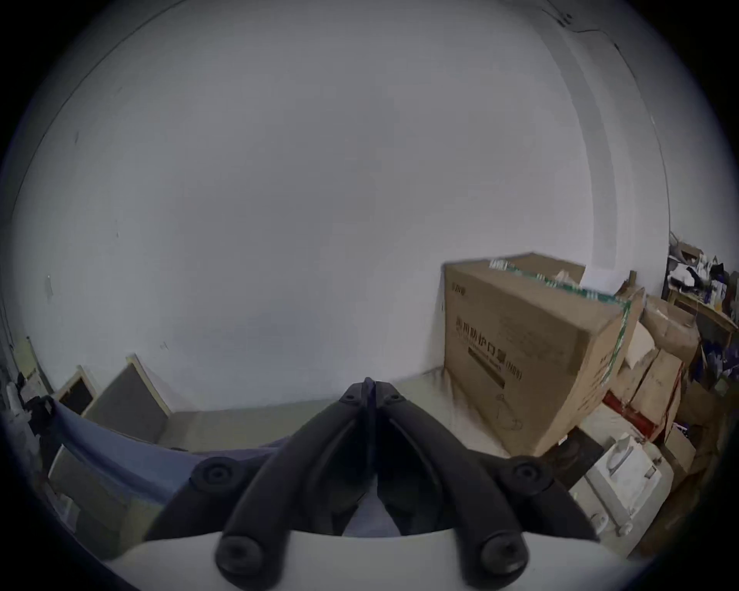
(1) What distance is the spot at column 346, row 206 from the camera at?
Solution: 67.8 cm
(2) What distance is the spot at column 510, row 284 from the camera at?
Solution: 53.8 cm
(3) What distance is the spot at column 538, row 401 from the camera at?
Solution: 39.8 cm
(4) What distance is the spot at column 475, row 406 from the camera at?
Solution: 70.5 cm
